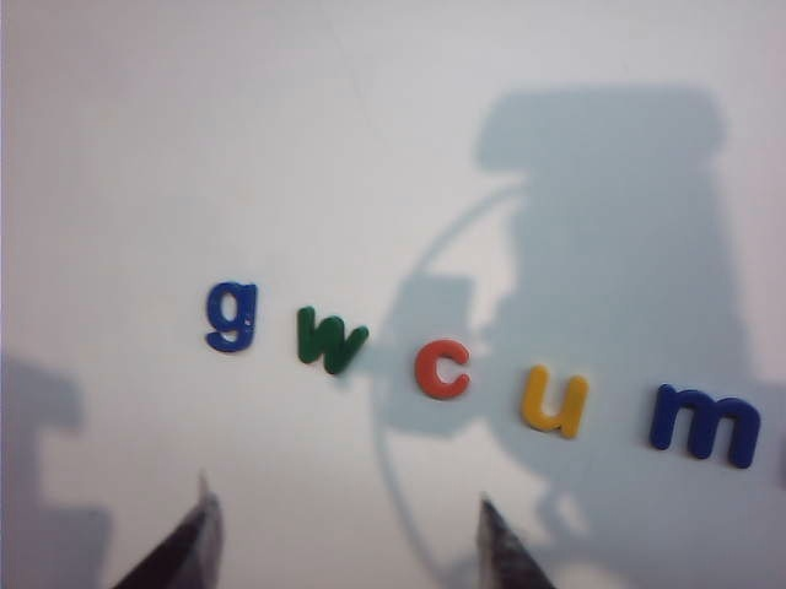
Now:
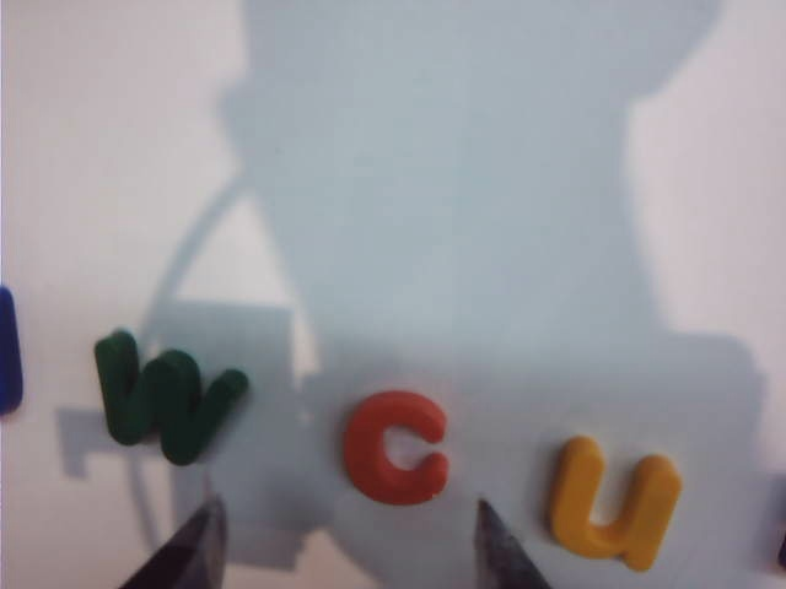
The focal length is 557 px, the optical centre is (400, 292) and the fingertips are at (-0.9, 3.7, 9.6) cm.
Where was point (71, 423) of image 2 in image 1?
[278, 355]
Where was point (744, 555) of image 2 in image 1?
[629, 437]
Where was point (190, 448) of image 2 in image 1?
[338, 366]
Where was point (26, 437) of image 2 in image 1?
[253, 362]
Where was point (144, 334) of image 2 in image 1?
[320, 308]
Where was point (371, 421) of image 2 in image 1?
[431, 354]
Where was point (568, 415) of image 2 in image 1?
[533, 352]
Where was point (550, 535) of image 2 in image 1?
[521, 418]
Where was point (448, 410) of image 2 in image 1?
[471, 349]
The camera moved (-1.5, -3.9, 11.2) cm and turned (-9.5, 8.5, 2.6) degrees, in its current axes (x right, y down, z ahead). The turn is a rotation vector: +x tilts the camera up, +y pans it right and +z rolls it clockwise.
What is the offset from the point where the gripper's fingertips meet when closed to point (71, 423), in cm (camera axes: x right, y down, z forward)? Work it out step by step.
In image 1: (278, 355)
Lens distortion: small
Without the rotation = (278, 355) rotated by (9.5, -8.5, -2.6) degrees = (190, 271)
Shift in y = 271 − 423 = -152 px
Pixels from centre = 271 − 292 = -21 px
Depth = (focal length × move down − pixels from centre × move ahead) / shift = (557 × (-3.9) − (-21) × 11.2) / (-152) = (-2172.3 − (-235.2)) / (-152) = -1937.1 / (-152) = 12.7 cm
Right of the camera = (x − centre x) × depth / focal length = (71 − 400) × 12.7 / 557 = -7.5 cm
Down from the camera = (y − centre y) × depth / focal length = (423 − 292) × 12.7 / 557 = 3.0 cm
From the fingertips = (right, down, depth) − fingertips = (-7.5, 3.0, 12.7) − (-0.9, 3.7, 9.6) = (-6.6, -0.7, 3.1) cm
Between the fingers? no
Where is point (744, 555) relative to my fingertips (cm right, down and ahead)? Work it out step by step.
In image 1: (629, 437)
Lens distortion: small
Without the rotation = (629, 437) rotated by (9.5, -8.5, -2.6) degrees = (536, 329)
Shift in y = 329 − 555 = -226 px
Pixels from centre = 329 − 292 = 37 px
Depth = (focal length × move down − pixels from centre × move ahead) / shift = (557 × (-3.9) − 37 × 11.2) / (-226) = (-2172.3 − 414.4) / (-226) = -2586.7 / (-226) = 11.4 cm
Right of the camera = (x − centre x) × depth / focal length = (744 − 400) × 11.4 / 557 = 7.0 cm
Down from the camera = (y − centre y) × depth / focal length = (555 − 292) × 11.4 / 557 = 5.4 cm
From the fingertips = (right, down, depth) − fingertips = (7.0, 5.4, 11.4) − (-0.9, 3.7, 9.6) = (7.9, 1.7, 1.8) cm
Between the fingers? no
